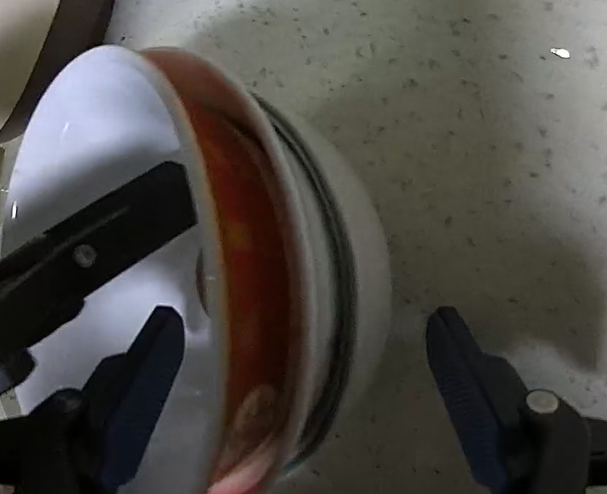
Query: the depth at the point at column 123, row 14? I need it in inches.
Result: 7.7
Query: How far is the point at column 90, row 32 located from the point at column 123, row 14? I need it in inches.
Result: 0.9
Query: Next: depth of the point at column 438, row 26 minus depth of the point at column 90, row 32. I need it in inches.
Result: -3.8
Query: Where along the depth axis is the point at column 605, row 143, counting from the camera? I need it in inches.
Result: 3.3
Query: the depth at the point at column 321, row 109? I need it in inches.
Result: 5.1
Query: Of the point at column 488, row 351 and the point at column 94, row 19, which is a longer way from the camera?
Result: point at column 94, row 19
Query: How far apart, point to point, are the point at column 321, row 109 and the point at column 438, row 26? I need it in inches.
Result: 1.7
